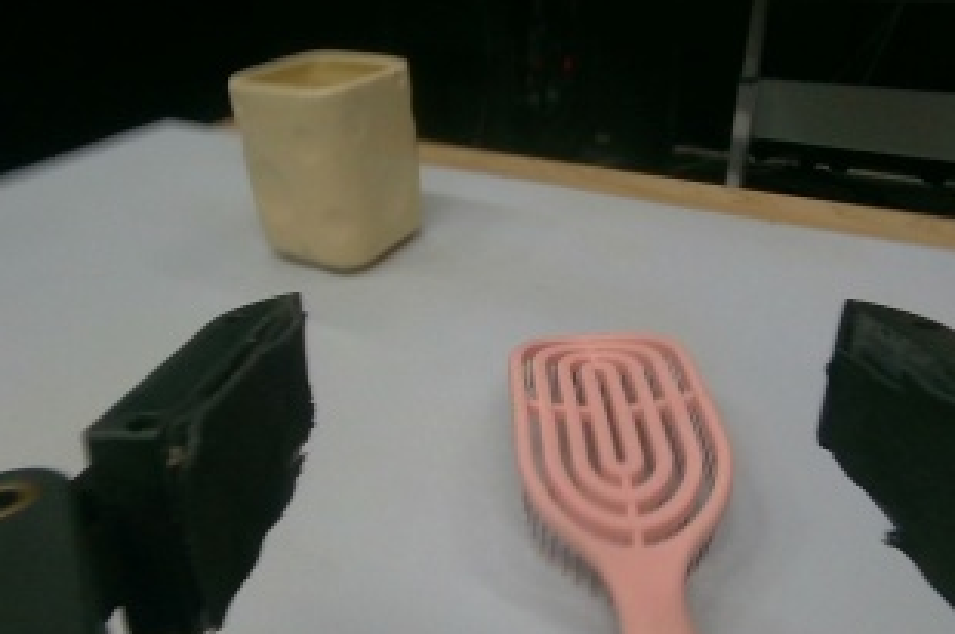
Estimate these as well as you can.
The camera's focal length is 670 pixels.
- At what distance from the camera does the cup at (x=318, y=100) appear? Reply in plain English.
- The depth at the cup at (x=318, y=100) is 34.5cm.
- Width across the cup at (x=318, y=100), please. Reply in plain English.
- From the image, the width of the cup at (x=318, y=100) is estimated at 9.9cm.
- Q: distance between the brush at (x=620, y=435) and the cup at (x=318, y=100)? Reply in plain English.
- distance from the brush at (x=620, y=435) to the cup at (x=318, y=100) is roughly 23.0cm
